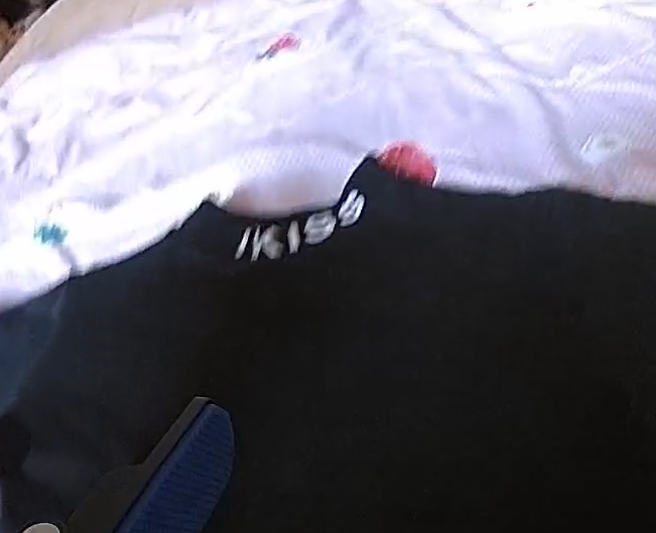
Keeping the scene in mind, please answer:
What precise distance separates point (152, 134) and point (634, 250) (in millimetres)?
450

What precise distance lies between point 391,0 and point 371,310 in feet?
1.417

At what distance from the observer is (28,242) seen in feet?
1.664

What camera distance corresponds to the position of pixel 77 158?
2.000 ft

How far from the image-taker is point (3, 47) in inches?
63.69

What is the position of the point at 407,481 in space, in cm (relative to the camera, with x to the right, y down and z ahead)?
(3.3, 9.8, 27.0)

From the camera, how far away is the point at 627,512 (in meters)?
0.218

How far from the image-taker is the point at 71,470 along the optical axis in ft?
1.118

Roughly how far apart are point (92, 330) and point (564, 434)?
31.7 cm

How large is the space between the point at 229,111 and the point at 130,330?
251mm

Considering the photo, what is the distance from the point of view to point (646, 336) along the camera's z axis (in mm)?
270

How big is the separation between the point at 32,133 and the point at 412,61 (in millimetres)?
475

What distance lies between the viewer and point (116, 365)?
0.387 meters

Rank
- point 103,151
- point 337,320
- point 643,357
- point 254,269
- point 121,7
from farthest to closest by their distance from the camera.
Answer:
point 121,7, point 103,151, point 254,269, point 337,320, point 643,357

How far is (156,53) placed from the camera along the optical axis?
0.689 metres

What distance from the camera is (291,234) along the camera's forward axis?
0.416 m

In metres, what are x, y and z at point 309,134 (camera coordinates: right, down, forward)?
(-0.017, -0.107, 0.499)

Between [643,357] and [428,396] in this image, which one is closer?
[643,357]

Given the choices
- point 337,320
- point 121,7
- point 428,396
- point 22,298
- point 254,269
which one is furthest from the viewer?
point 121,7

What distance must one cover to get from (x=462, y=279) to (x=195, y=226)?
0.668ft

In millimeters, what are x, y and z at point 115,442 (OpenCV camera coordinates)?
(-131, 103, 345)

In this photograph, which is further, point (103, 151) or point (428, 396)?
point (103, 151)

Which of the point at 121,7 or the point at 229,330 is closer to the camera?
the point at 229,330
